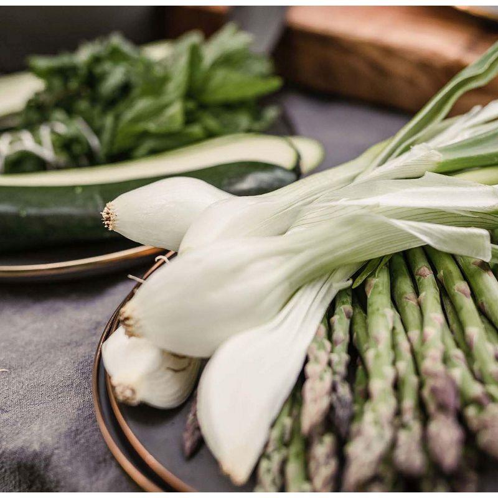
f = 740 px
Which has more distance from the camera: the asparagus spear seen at 430,358 or the sliced zucchini seen at 308,152?
=> The sliced zucchini
Does pixel 291,217 appear closer to the camera than pixel 312,420 in this picture? Write 1 for yes and 0 for no.
=> 0
Does pixel 334,14 or pixel 225,262 sit farther from the camera?
=> Pixel 334,14
Taking depth into account, what's the distance between the asparagus spear seen at 430,358 and the asparagus tip seen at 445,441? Report lengths in mm. A rough figure will do.
=> 45 mm
Could you tell me how far apart pixel 291,217 and the sliced zucchini seen at 308,152 really are? Report lengths in mm. A rough figure will do.
=> 259 mm
Would the asparagus tip seen at 445,441 be more than 140 mm from the camera in this shot? Write 1 for yes and 0 for no.
=> 1
